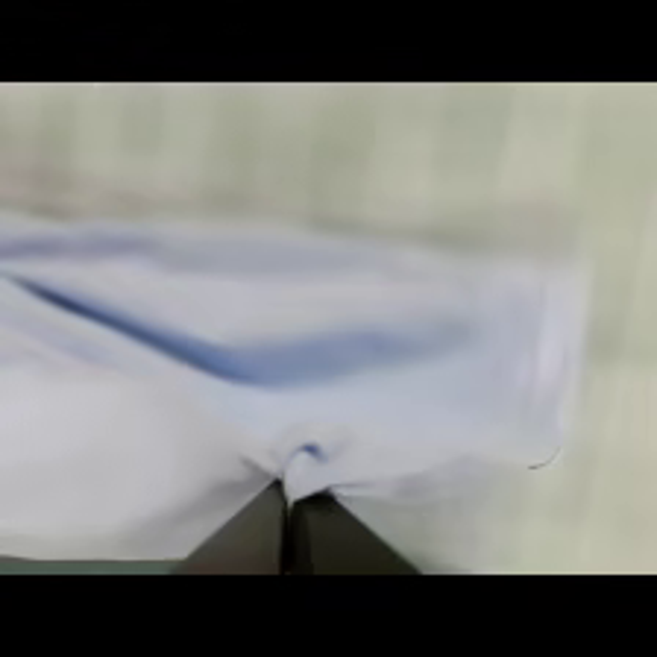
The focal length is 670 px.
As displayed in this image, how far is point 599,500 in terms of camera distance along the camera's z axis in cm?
36.6

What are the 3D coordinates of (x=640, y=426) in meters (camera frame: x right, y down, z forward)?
(0.190, 0.032, 0.359)

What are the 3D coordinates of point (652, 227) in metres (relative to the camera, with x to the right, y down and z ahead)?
(0.192, -0.072, 0.352)

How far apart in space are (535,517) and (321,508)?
0.825ft

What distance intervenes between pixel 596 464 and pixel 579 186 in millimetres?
152

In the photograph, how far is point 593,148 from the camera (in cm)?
36.3

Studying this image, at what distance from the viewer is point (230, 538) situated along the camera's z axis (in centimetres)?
15.0

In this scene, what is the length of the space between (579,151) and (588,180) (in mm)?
17

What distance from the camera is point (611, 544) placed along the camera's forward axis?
36.2cm

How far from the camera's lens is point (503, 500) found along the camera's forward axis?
1.252ft

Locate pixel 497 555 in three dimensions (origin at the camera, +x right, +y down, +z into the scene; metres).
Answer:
(0.121, 0.108, 0.383)

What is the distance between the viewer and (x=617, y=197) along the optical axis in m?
0.359

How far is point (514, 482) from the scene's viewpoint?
1.244 feet

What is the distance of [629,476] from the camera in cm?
36.1

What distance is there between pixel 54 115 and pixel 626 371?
1.274 ft

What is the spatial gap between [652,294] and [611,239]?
3.6 centimetres

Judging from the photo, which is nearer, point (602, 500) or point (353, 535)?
point (353, 535)

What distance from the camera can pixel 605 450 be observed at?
0.365 m

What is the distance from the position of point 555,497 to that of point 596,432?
42mm
